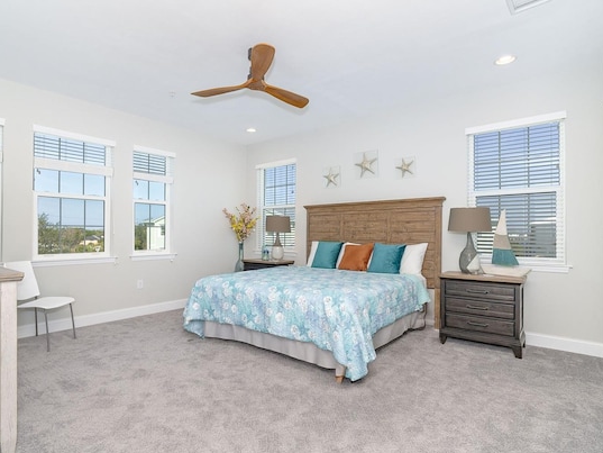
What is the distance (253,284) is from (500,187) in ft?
9.45

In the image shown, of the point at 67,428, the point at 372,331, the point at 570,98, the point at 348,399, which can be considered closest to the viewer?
the point at 67,428

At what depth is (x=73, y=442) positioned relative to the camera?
1.87m

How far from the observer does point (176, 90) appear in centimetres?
396

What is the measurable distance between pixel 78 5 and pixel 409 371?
3.70 meters

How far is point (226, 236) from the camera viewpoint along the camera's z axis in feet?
19.9

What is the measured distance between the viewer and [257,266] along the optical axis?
548 centimetres

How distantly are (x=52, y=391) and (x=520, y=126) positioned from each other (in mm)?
4864

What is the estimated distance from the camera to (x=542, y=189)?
377cm

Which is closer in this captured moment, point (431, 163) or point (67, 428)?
point (67, 428)

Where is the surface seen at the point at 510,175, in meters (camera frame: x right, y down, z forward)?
(2.25, -0.54, 3.98)

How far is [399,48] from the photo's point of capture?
10.3 feet

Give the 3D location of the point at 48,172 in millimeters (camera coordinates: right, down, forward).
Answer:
(-2946, -625, 4037)

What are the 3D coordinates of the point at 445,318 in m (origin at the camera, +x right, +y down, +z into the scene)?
(1.46, 0.94, 3.71)

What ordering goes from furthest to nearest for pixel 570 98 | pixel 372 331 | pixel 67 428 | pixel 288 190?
pixel 288 190, pixel 570 98, pixel 372 331, pixel 67 428

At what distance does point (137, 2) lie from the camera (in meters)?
2.45

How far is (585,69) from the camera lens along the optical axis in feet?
11.6

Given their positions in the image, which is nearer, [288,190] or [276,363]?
[276,363]

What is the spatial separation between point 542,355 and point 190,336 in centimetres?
345

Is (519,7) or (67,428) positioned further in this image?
(519,7)

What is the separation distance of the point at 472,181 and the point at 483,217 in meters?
0.66

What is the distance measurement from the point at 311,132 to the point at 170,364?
3887 mm

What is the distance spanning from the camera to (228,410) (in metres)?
2.24
